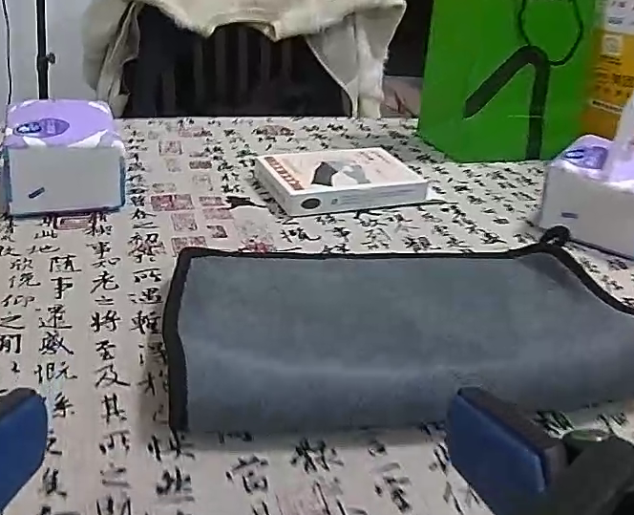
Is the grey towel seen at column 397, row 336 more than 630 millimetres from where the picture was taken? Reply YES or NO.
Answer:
NO.
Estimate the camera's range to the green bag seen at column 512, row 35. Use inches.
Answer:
27.7 inches.
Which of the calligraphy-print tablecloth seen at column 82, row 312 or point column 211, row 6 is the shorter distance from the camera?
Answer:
The calligraphy-print tablecloth seen at column 82, row 312.
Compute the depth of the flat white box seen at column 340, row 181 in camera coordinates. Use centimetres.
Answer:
60.5 centimetres.
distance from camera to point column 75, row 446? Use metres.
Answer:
0.319 metres.
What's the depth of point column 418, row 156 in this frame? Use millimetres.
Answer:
751 millimetres.
